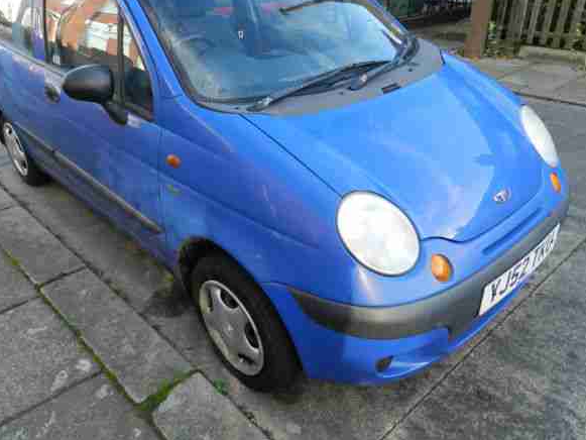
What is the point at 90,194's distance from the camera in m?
2.93

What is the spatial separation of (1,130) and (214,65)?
2.86m

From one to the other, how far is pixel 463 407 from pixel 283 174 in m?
1.23

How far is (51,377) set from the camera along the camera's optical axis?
89.8 inches

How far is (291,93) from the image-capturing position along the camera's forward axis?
209cm

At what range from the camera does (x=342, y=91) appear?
2145 millimetres

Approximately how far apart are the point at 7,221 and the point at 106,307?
1.34 m

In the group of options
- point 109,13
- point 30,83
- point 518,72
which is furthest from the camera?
point 518,72

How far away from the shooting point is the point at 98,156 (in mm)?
2640

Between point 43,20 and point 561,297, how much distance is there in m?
3.21

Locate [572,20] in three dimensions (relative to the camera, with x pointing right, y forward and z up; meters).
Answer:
(3.40, 6.42, 2.43)

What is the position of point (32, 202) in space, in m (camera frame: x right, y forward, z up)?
(-1.97, 3.81, 0.13)

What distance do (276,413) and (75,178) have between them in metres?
1.85

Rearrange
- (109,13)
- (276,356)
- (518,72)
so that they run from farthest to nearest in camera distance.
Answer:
(518,72)
(109,13)
(276,356)

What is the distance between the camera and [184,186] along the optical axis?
6.81ft

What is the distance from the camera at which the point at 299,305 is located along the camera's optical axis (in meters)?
1.74

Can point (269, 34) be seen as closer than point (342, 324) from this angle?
No

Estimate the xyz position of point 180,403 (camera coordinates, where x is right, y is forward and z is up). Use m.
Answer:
(-0.47, 2.16, -0.76)

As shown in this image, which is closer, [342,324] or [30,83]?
[342,324]

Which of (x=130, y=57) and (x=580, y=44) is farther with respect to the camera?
(x=580, y=44)

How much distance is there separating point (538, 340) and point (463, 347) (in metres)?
0.35

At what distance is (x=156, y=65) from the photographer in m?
2.10

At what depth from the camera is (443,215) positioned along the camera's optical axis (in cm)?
178
